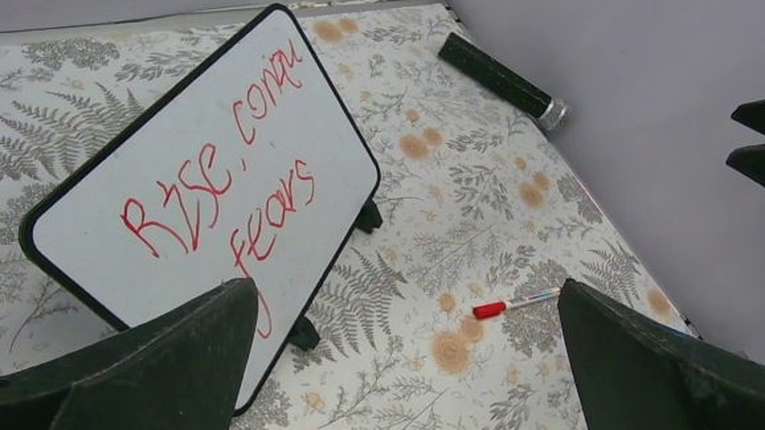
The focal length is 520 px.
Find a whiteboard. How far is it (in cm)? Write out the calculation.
Position in the image: (245, 176)
Opposite edges: (142, 115), (310, 299)
Size in the image = sqrt((310 - 142)^2 + (299 - 115)^2) = 249 px
Actual size ≈ 20.5 cm
Depth = focal length * actual size / size in the image = 520 * 20.5 / 249 = 42.8 cm
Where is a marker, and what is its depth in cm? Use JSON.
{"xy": [490, 310], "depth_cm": 58.3}
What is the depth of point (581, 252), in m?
0.71
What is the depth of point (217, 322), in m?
0.12
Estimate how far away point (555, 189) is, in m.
0.75
